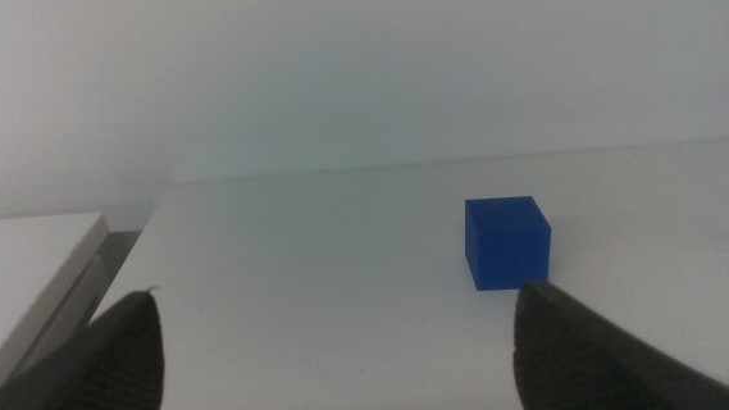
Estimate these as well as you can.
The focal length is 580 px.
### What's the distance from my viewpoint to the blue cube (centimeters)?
39.9 centimeters

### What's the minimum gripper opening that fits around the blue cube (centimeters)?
5.7 centimeters

